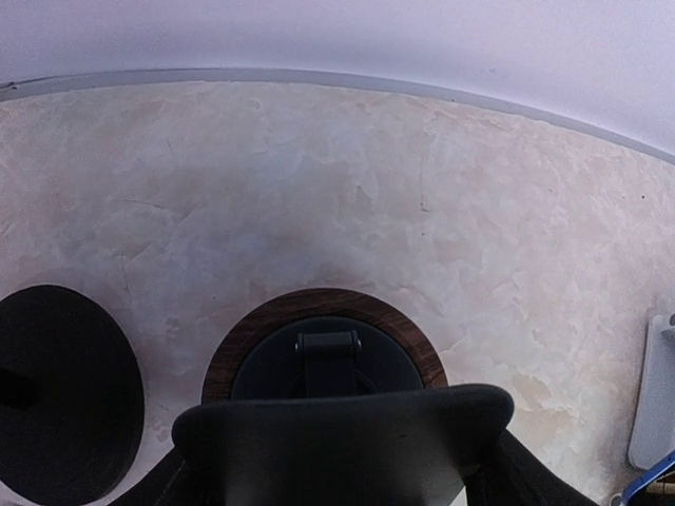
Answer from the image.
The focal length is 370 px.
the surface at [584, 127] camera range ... 28 centimeters
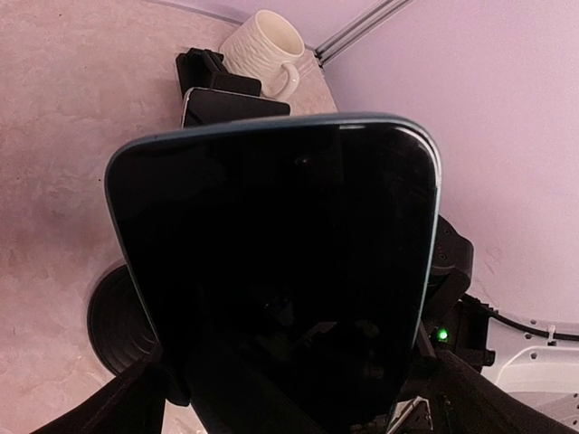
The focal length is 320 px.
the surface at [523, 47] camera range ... 39 centimeters
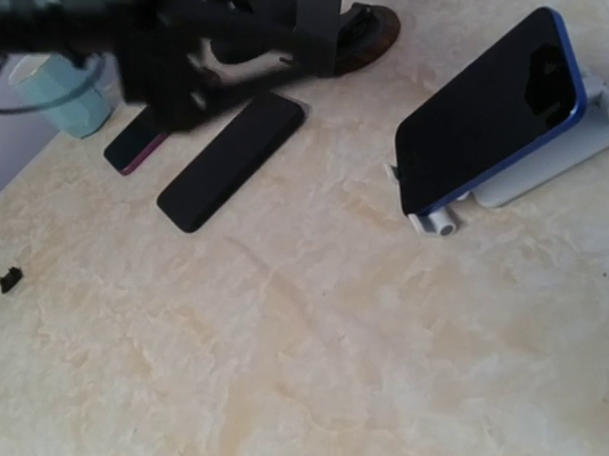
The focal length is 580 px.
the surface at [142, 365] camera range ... 41 centimeters
